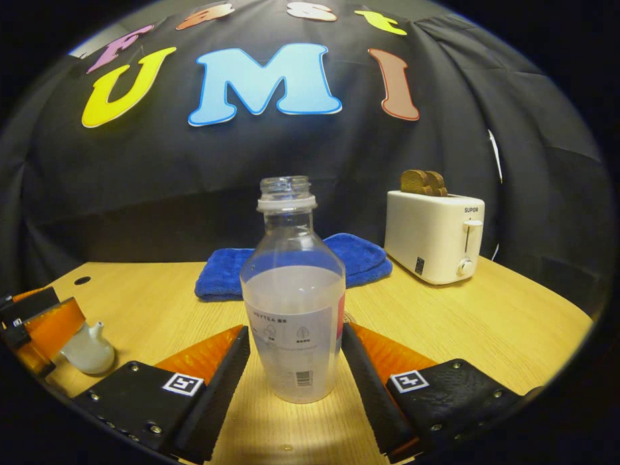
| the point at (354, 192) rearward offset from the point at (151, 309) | 10 inches |
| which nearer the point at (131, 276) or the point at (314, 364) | the point at (314, 364) |
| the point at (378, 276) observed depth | 14 inches |
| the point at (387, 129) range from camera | 19 inches |
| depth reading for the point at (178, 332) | 8 inches |
